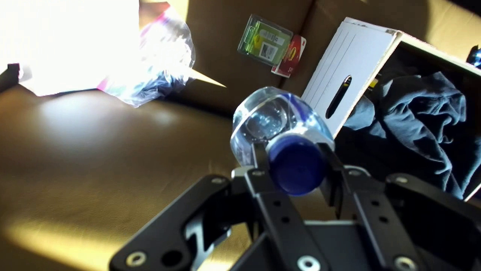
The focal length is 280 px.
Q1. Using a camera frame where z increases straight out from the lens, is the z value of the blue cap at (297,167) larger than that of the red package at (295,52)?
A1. no

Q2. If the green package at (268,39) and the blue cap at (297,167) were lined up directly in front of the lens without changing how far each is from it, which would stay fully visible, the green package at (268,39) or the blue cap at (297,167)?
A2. the blue cap

